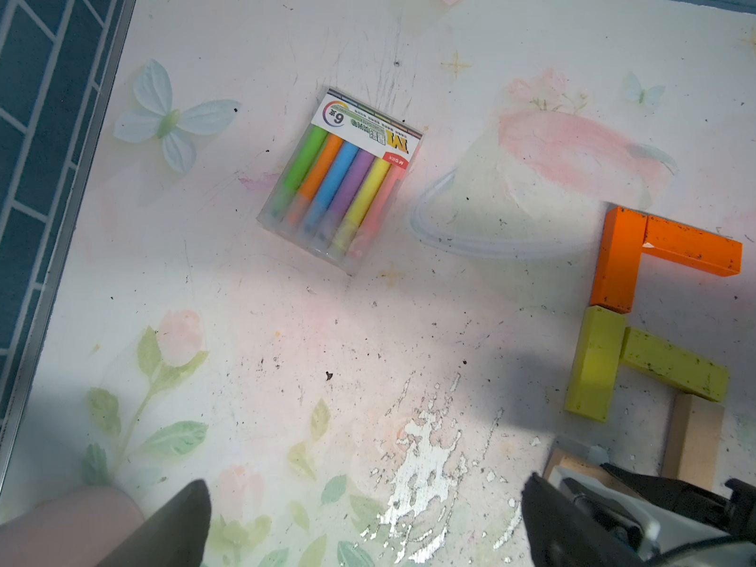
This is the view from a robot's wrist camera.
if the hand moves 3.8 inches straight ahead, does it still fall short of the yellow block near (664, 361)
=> Yes.
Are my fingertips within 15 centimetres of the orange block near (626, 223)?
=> No.
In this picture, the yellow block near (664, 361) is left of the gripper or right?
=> Right.
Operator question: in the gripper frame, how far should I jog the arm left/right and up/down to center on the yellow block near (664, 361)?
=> Right by 10.2 inches and down by 3.1 inches.
